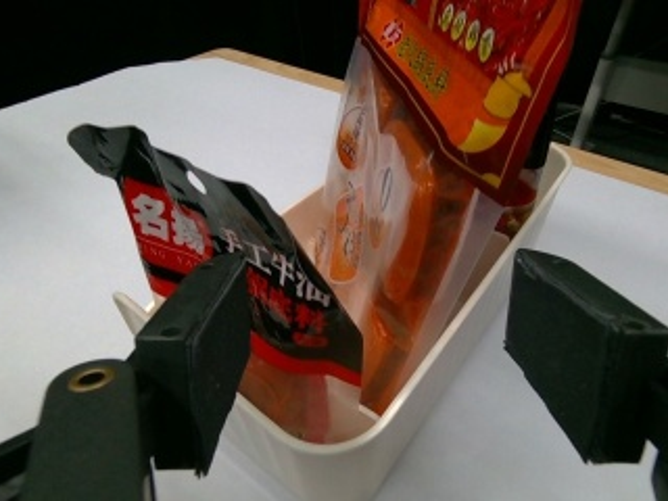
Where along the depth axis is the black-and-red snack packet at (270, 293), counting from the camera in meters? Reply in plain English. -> Measured from the camera, the black-and-red snack packet at (270, 293) is 0.143 m away.
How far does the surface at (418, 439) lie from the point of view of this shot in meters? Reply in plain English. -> The surface at (418, 439) appears at a camera distance of 0.235 m.
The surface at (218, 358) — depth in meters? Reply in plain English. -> By my estimate, the surface at (218, 358) is 0.078 m from the camera.
